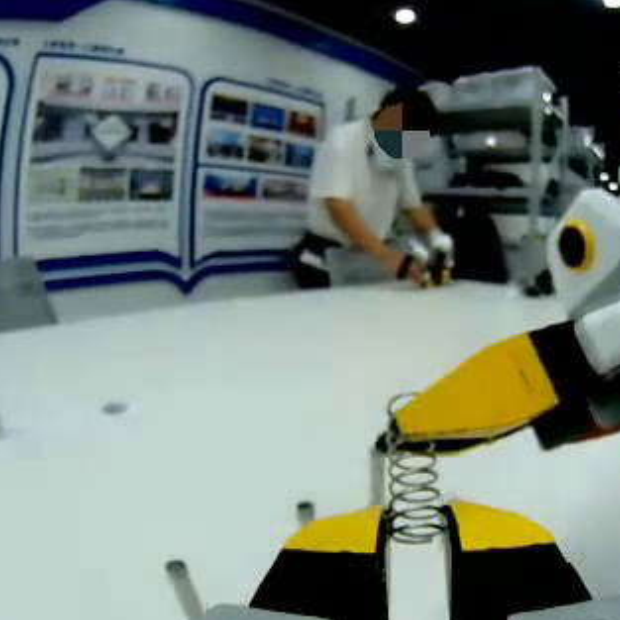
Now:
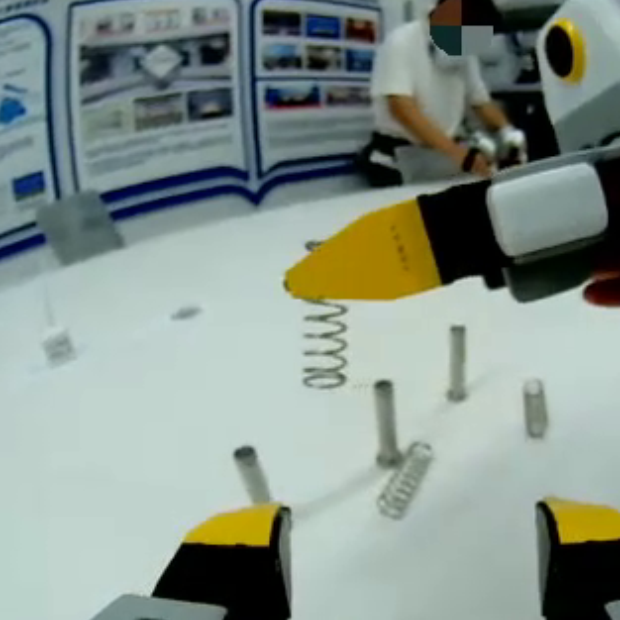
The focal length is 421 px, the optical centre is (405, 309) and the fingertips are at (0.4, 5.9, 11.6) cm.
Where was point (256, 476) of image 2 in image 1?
[187, 588]
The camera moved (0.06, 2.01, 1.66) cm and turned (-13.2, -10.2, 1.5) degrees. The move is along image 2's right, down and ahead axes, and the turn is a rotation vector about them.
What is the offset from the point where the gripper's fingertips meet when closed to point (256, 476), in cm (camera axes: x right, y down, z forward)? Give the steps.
Match in image 1: (187, 588)
Lens distortion: too large to triangulate
Depth ≈ 17.9 cm
Right of the camera ≈ -7.0 cm
Down from the camera ≈ 7.9 cm
Offset = (right, down, depth) - fingertips = (-7.0, 7.9, 17.9) - (0.4, 5.9, 11.6) = (-7.4, 2.0, 6.3) cm
Between the fingers? no
